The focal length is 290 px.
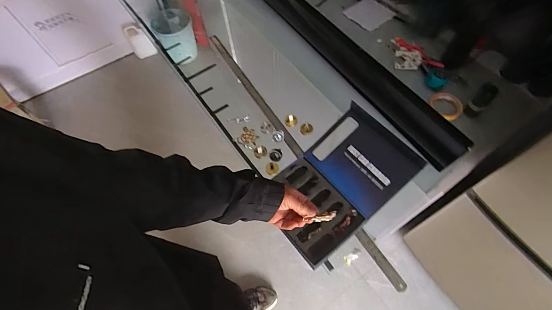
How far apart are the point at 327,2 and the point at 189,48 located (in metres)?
1.140

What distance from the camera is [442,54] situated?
993 mm

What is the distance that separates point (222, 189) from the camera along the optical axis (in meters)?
0.503

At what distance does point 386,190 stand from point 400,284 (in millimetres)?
220

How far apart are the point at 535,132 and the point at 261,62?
965mm

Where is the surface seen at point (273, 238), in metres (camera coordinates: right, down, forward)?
(-0.013, 0.423, 1.476)

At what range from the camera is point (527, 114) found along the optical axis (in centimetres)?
88.0

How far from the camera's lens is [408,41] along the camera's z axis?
1010 millimetres

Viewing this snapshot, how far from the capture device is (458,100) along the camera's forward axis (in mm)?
878

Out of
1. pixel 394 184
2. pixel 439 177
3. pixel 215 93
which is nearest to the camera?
pixel 394 184

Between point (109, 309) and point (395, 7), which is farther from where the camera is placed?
point (395, 7)

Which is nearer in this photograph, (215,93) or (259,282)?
(259,282)

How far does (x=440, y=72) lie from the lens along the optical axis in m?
0.943

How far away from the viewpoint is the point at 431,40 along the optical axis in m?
1.020

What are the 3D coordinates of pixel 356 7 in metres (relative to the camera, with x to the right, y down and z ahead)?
(0.315, -0.576, 1.130)

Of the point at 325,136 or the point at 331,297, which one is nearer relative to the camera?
the point at 325,136

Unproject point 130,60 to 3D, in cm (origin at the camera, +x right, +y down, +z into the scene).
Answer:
(-108.0, -70.0, 214.5)

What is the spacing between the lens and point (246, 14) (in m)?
1.301

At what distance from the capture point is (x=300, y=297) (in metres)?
1.358

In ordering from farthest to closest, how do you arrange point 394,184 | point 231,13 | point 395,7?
point 231,13, point 395,7, point 394,184

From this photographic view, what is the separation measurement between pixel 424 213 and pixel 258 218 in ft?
2.587

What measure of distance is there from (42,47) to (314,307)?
2.258 metres

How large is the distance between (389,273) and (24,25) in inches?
91.82
